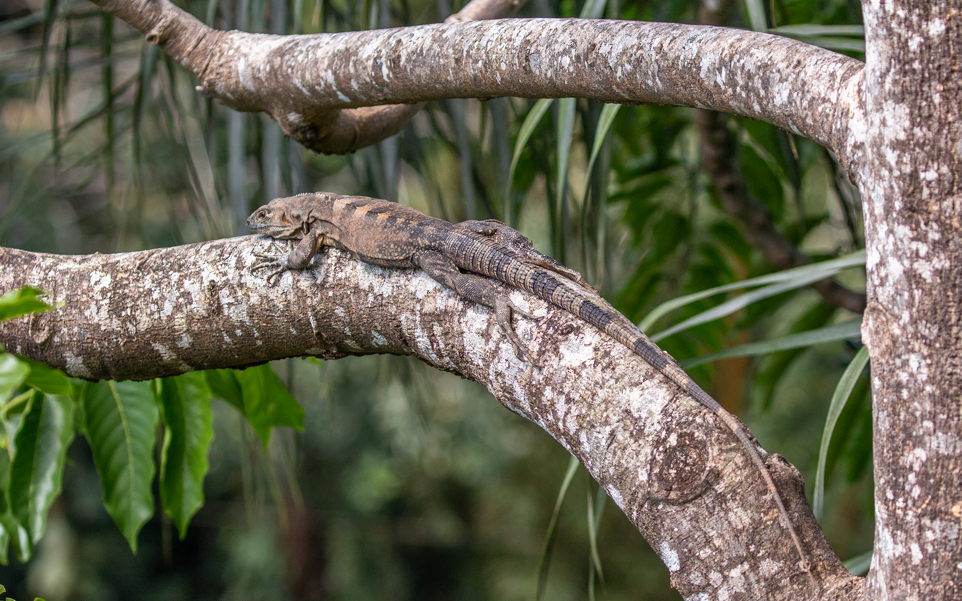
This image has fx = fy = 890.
The breadth of the knot on branch at (681, 467) is about 0.082 metres.
From the lens, the knot on branch at (681, 467) is about 1.091 metres away.
